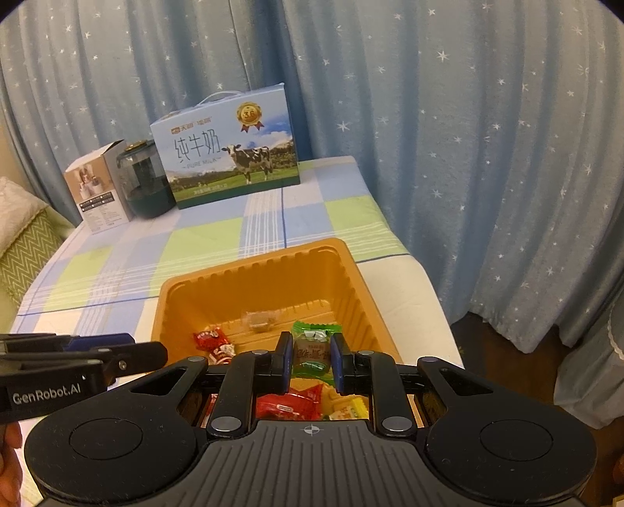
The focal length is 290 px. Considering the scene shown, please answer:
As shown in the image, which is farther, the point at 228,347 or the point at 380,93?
the point at 380,93

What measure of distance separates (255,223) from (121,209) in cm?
36.0

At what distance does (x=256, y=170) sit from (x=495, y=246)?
0.820 m

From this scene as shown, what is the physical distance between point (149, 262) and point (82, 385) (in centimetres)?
41.7

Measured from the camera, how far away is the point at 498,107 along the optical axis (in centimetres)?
54.3

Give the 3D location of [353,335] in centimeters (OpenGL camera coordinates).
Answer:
(4.1, -6.2, -27.2)

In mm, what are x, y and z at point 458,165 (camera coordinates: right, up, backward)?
(379, 268, -646)

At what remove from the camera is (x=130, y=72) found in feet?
2.046

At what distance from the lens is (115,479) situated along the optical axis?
3.3 centimetres

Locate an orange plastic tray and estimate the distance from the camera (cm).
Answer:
(254, 263), 31.7 cm

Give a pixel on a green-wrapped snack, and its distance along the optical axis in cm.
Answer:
[312,347], 13.3 cm

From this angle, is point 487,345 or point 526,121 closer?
point 526,121

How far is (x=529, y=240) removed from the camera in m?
0.761

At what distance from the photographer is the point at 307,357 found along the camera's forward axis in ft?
0.435

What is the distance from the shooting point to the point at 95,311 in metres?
0.385

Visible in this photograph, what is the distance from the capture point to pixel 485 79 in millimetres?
494

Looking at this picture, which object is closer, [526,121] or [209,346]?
[209,346]

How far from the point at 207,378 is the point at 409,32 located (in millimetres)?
726

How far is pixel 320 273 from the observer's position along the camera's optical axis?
333 millimetres
